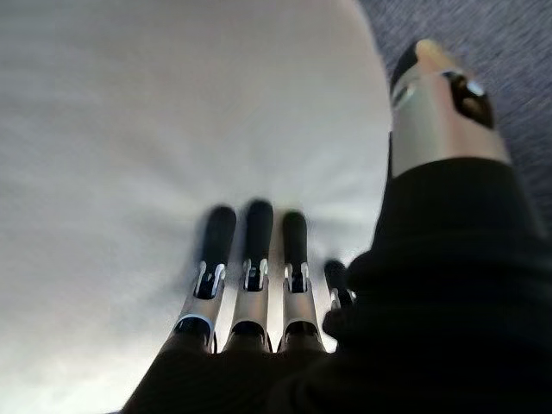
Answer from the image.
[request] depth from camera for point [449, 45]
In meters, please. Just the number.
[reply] 0.350
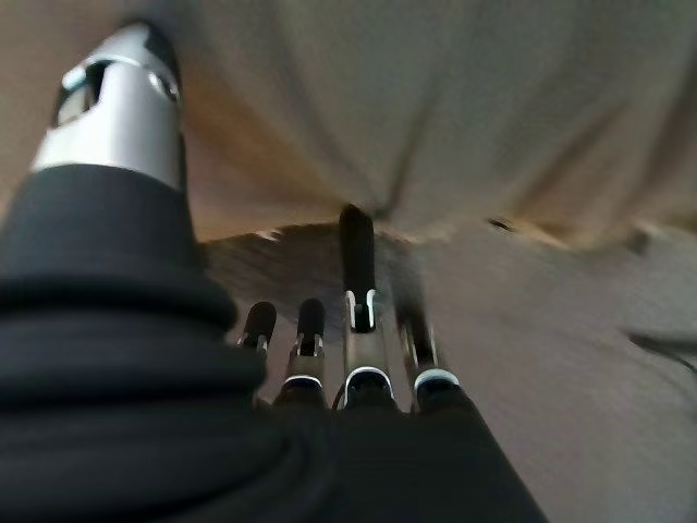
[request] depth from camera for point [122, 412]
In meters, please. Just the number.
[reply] 0.047
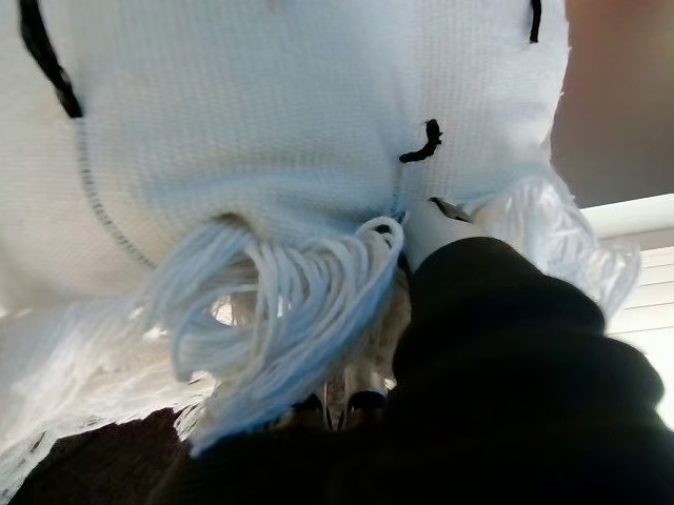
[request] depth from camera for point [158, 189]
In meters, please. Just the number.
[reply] 0.087
